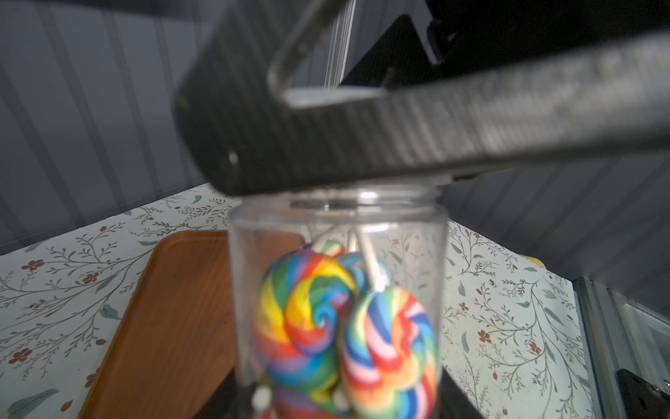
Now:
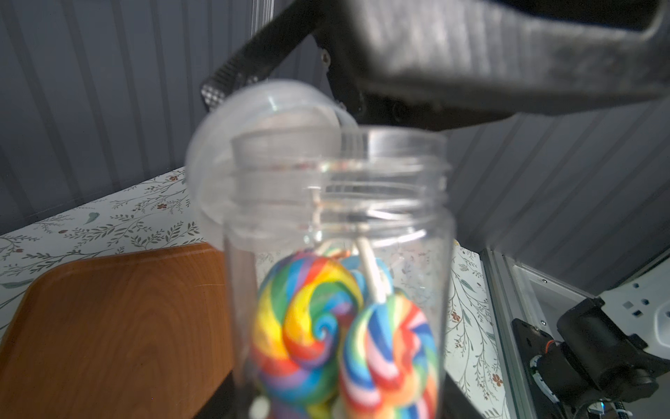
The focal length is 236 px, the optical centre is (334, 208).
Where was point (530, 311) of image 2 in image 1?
[647, 365]
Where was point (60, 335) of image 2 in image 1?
[172, 286]
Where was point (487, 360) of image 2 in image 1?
[576, 409]
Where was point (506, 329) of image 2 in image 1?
[607, 379]
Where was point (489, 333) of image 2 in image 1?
[581, 378]
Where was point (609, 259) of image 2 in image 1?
out of view
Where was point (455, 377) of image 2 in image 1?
[528, 415]
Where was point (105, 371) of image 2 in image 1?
[199, 321]
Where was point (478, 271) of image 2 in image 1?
[570, 301]
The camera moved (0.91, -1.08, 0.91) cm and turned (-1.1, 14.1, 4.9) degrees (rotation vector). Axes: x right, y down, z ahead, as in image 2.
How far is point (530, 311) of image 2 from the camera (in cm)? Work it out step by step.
Same point in image 1: (647, 365)
Lens distortion: small, but non-square pixels can throw off triangulation
Depth: about 47.0 cm
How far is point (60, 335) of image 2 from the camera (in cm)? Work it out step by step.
Same point in image 1: (172, 286)
Lens distortion: small, but non-square pixels can throw off triangulation
Depth: about 24.6 cm
